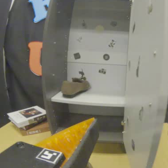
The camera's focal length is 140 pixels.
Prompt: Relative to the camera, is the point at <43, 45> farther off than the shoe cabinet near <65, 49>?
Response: No.

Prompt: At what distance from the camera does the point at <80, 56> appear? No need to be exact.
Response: Approx. 860 millimetres.

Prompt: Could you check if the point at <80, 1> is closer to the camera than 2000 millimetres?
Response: Yes.

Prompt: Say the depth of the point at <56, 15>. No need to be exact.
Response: Approx. 628 millimetres.

